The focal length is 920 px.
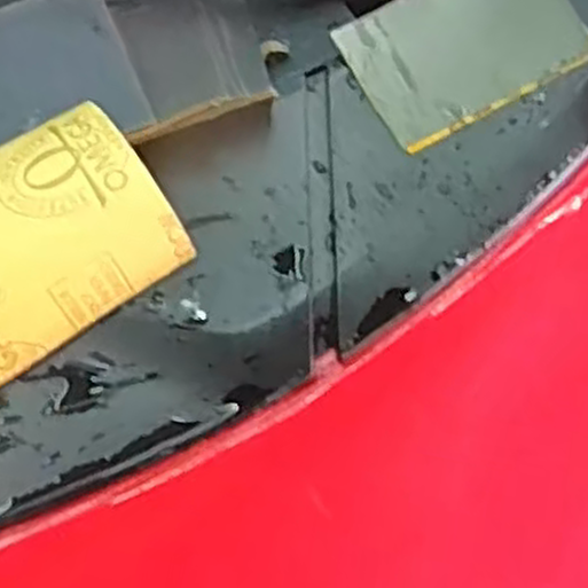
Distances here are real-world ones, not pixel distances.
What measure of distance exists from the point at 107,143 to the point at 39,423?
117 mm

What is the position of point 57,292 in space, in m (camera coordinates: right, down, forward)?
(-0.095, -0.001, 0.368)

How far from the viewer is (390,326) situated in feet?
1.309

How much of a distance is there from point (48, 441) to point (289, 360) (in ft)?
0.336

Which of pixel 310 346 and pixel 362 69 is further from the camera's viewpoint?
pixel 362 69

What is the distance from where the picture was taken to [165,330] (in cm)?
38.4

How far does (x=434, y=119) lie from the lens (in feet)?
1.395

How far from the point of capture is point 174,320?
1.259ft

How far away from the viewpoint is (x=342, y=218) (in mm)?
406

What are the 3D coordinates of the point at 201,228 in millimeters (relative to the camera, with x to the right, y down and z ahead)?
(-40, -29, 396)

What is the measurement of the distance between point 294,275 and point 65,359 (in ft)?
0.331

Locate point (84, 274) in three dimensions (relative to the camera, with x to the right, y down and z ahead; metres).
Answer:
(-0.085, -0.008, 0.370)

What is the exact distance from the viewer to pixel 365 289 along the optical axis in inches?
15.57

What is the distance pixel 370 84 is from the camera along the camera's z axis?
427 mm

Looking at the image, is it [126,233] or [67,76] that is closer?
[126,233]

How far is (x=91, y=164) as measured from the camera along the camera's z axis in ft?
1.218

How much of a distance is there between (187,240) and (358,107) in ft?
0.350

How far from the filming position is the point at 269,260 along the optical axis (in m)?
0.395

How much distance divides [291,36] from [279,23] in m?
0.010

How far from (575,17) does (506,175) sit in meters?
0.096

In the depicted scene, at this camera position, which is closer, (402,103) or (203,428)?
(203,428)
